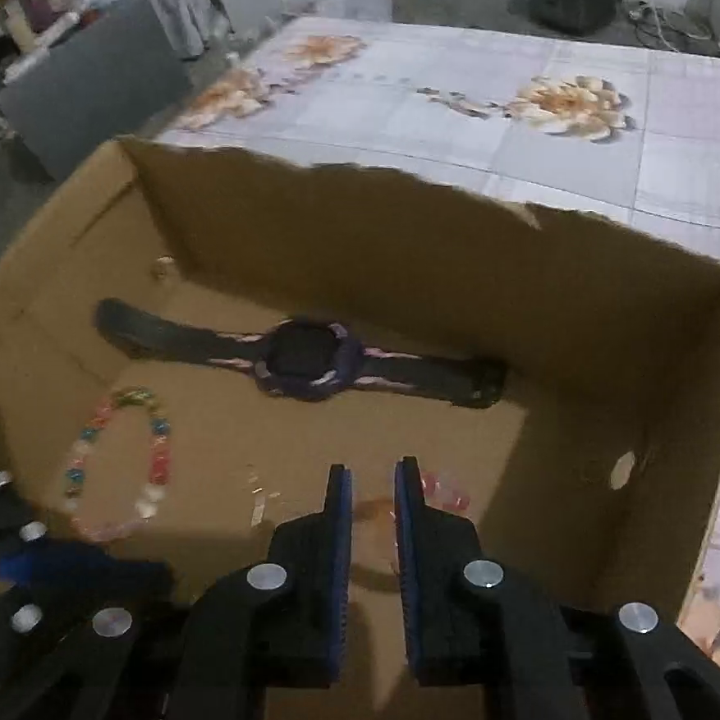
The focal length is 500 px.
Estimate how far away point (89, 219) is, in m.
0.234
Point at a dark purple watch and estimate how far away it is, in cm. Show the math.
Pixel: (304, 360)
Edge pixels: (295, 398), (303, 319)
Size in the image = √((303 - 295)² + (398 - 319)²) = 79 px
Actual size ≈ 4.2 cm
Distance from the camera = focal length · actual size / size in the image = 500 · 4.2 / 79 = 26.6 cm
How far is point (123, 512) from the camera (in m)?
0.243
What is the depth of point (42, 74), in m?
1.017
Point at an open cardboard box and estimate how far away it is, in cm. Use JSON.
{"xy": [415, 258], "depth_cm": 19.8}
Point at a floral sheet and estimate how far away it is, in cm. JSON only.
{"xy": [580, 126], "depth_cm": 33.0}
